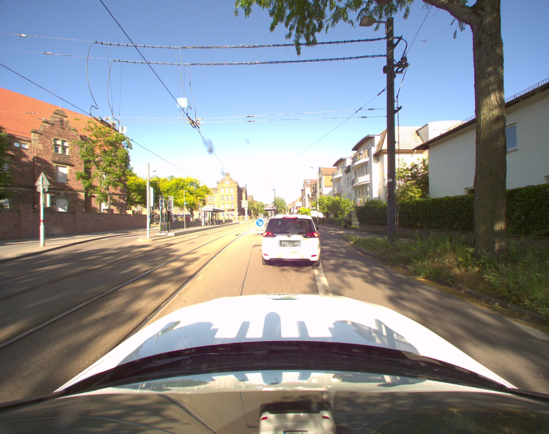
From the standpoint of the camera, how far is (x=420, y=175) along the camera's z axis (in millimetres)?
17268

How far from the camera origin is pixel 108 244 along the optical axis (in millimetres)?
12847

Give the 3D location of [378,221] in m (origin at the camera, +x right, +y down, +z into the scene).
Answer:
(7.60, 0.39, 15.59)

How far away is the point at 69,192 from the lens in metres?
31.3

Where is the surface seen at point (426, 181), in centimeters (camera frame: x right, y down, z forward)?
(1304, -294, 1812)

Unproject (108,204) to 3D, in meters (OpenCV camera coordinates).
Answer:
(-26.41, -1.68, 32.02)

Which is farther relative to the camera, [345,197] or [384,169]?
[345,197]

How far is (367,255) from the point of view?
831 cm

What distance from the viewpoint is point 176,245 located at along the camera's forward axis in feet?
39.2

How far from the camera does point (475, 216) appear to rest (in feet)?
15.5

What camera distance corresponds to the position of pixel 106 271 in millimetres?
6111

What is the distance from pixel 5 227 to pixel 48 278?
15376 millimetres

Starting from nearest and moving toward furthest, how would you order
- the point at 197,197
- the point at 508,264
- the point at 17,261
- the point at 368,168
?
the point at 508,264 → the point at 17,261 → the point at 368,168 → the point at 197,197

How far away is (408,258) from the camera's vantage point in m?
6.00

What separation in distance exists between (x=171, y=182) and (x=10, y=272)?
51.0 meters

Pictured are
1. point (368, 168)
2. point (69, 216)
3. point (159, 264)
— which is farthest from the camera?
point (368, 168)

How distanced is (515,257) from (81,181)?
138ft

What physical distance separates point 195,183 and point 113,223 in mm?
33181

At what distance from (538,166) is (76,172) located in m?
45.5

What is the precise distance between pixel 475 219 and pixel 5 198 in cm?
2834

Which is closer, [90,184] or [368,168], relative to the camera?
[368,168]

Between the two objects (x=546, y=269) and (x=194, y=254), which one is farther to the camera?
(x=194, y=254)

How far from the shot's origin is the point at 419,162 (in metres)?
19.3
